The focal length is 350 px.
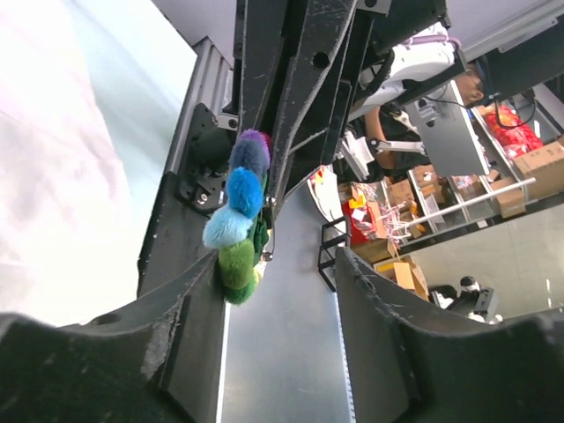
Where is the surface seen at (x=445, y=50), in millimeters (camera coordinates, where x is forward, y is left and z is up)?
(430, -202, 206)

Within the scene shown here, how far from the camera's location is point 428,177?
14.042ft

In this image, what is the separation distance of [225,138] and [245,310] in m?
0.229

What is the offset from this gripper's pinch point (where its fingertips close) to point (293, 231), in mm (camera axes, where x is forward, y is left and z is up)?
(531, -18, -16)

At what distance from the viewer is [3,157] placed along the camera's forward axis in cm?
26.1

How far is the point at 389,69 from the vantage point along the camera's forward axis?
1.107 ft

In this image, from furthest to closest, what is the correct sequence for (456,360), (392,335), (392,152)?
(392,152) → (392,335) → (456,360)

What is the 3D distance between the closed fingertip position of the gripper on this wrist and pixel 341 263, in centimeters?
2.9

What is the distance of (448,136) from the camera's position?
3.314 feet

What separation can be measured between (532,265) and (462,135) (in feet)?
13.885

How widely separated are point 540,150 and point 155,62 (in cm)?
468.8

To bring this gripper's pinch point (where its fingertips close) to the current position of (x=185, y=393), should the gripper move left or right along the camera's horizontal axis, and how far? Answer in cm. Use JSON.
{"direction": "left", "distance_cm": 2.3}

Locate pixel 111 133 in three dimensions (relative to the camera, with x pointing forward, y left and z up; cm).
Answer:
(36.9, 18.7, 8.7)

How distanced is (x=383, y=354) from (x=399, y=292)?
2.3cm

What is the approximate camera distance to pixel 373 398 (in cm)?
8.5

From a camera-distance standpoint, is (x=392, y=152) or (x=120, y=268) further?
(x=392, y=152)

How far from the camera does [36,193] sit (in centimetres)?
27.2

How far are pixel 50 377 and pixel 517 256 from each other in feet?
16.787

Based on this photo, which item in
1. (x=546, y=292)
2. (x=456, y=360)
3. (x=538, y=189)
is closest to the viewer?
(x=456, y=360)

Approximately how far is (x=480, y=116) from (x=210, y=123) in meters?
4.583

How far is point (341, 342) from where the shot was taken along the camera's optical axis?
27.12 inches

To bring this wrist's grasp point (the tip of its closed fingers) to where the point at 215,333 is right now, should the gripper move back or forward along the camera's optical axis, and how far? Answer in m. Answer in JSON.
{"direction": "back", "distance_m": 0.029}

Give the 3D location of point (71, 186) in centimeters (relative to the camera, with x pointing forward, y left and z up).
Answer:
(30.0, 18.7, 2.4)

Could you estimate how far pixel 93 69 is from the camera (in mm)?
380

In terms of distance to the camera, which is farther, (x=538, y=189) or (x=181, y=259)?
(x=538, y=189)

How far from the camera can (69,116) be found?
12.78 inches

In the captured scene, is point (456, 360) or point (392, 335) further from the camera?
point (392, 335)
